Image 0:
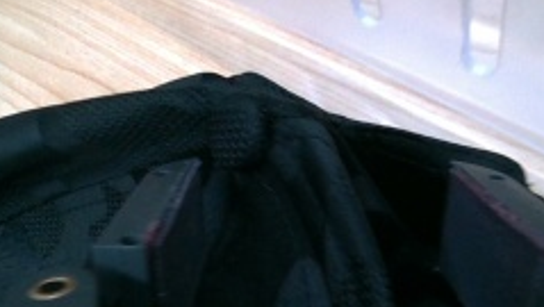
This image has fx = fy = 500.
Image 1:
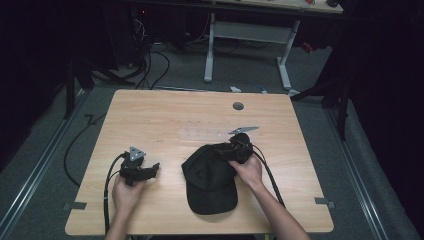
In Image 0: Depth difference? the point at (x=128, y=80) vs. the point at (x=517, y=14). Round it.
10 centimetres
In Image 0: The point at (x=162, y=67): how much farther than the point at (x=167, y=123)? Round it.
11 centimetres
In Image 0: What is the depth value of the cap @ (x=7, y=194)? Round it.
12 centimetres
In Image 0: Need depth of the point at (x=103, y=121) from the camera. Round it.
11 centimetres
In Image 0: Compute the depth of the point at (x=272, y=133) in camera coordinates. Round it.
10 centimetres
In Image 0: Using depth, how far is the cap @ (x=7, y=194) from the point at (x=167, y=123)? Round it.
5 centimetres
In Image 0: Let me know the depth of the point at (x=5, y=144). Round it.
12 centimetres
